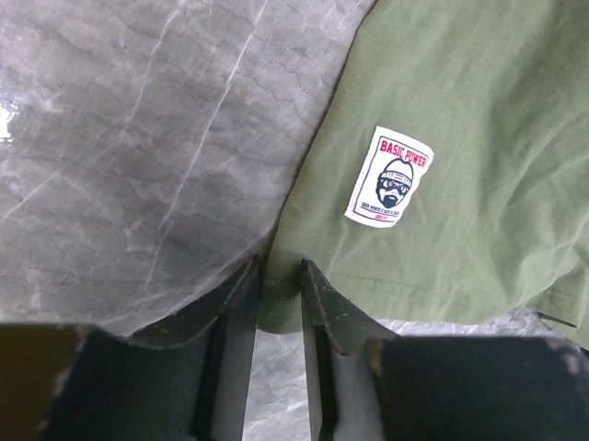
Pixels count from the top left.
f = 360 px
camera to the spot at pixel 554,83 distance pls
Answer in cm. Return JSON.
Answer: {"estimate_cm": 17.7}
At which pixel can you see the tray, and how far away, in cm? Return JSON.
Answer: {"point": null, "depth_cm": null}
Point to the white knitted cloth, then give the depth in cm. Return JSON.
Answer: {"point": null, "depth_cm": null}
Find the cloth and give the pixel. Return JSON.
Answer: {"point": [460, 138]}
